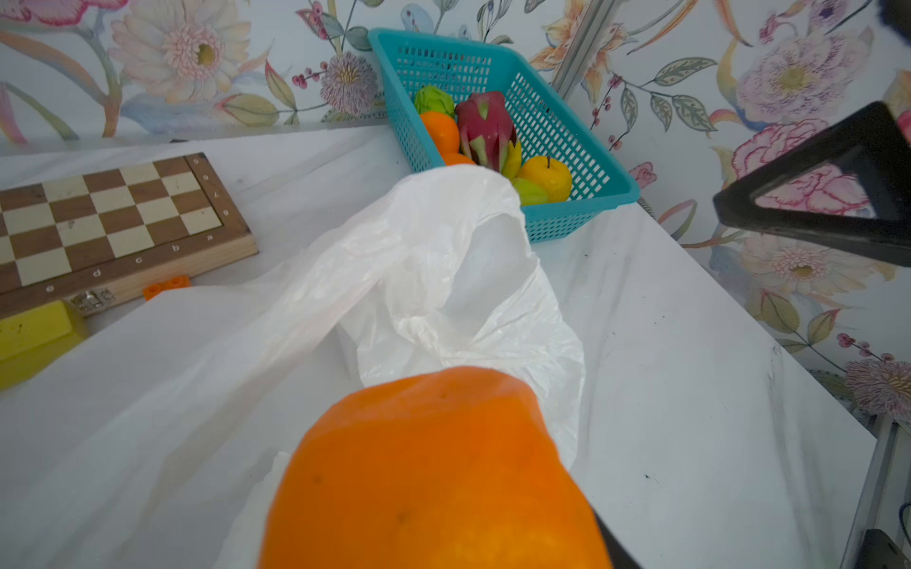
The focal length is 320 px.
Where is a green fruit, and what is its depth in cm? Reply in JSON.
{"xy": [533, 194], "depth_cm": 39.4}
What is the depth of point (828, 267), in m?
0.465
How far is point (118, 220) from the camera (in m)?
0.276
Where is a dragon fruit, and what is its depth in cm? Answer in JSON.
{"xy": [485, 123], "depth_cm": 44.7}
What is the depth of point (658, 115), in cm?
58.7
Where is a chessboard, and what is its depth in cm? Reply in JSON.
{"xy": [99, 234], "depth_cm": 26.5}
